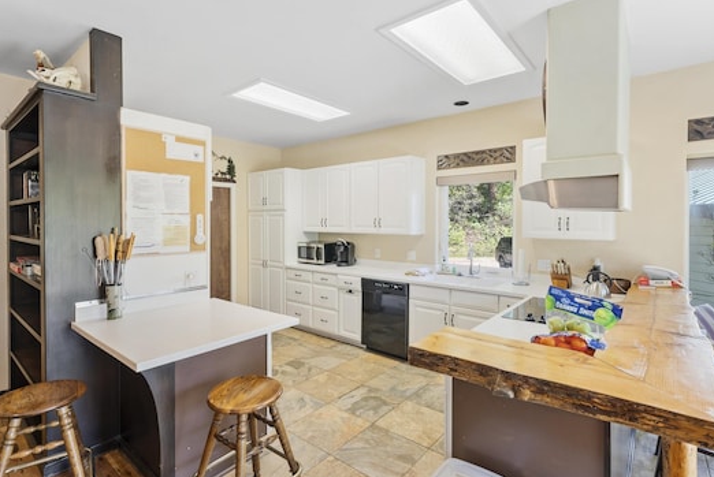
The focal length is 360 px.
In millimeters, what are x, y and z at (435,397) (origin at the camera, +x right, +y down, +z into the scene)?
(658, 1330, 3102)

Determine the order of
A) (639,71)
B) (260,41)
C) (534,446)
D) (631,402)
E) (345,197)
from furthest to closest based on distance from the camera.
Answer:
(345,197), (639,71), (260,41), (534,446), (631,402)

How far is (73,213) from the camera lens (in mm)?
2102

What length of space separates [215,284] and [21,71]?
3.18 m

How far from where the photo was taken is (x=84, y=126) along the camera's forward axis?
2121 mm

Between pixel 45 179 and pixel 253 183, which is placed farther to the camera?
pixel 253 183

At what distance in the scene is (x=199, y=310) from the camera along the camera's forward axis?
94.3 inches

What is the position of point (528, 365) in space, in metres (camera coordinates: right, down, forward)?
(0.59, 0.44, 1.27)

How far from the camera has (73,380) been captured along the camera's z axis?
75.8 inches

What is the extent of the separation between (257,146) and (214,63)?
113 inches

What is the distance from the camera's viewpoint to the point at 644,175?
119 inches

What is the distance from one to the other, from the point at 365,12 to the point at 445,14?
48 centimetres

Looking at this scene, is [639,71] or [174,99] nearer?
[639,71]

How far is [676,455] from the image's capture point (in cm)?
112

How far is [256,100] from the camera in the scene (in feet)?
11.6

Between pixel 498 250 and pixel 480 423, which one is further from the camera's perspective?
pixel 498 250

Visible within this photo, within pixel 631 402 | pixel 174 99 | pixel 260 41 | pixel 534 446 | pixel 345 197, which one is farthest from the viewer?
pixel 345 197

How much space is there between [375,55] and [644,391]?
8.00ft

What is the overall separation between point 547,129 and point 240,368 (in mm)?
2198

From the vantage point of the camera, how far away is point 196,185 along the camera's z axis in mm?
2649

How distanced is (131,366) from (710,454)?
322 centimetres

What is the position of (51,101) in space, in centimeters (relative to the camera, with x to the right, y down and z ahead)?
(-176, -79, 200)

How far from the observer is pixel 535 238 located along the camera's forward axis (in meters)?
3.56
